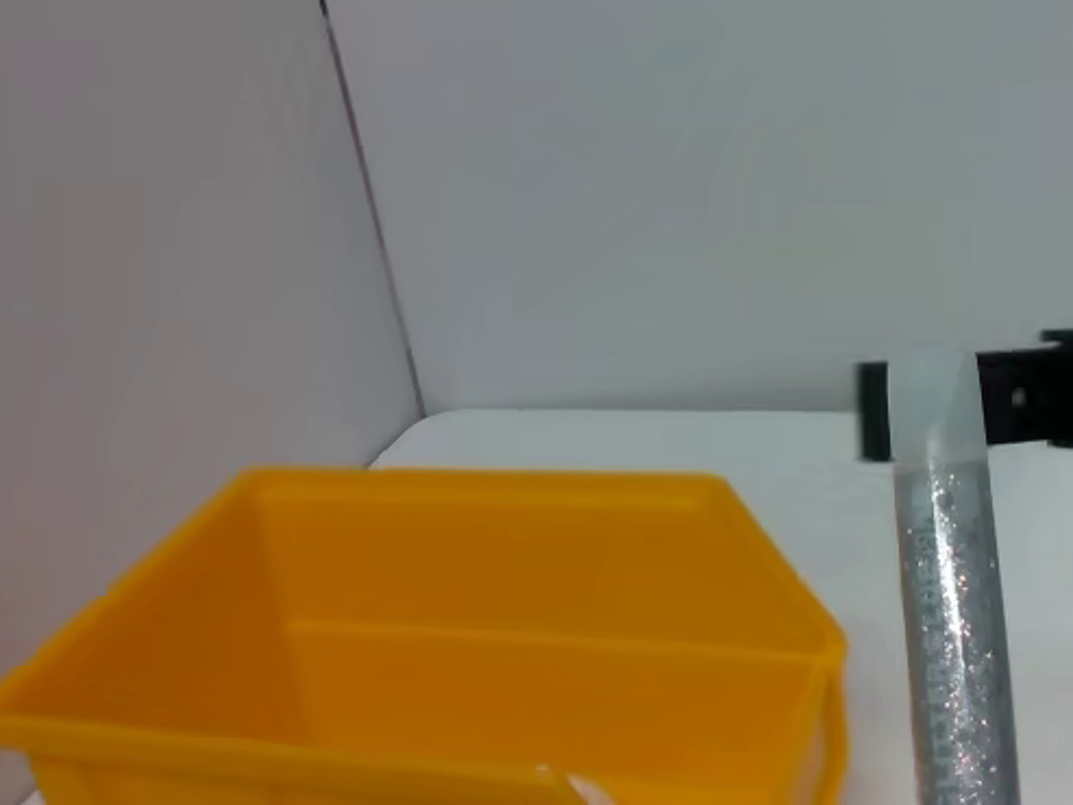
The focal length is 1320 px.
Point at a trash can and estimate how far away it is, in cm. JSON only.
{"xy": [403, 632], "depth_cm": 47.3}
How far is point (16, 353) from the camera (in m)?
0.523
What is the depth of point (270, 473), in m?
0.477
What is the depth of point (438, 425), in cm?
78.9
